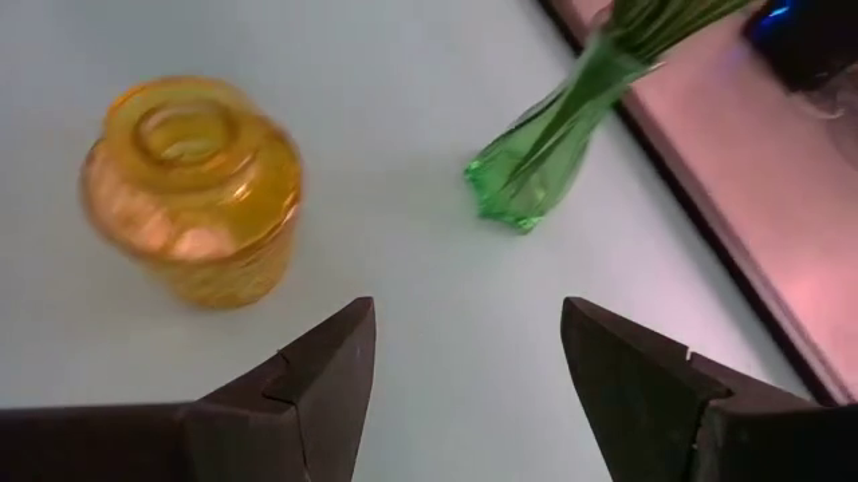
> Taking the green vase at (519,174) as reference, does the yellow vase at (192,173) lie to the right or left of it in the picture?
left
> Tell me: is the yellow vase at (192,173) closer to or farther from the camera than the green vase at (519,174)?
closer
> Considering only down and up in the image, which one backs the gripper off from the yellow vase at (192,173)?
down
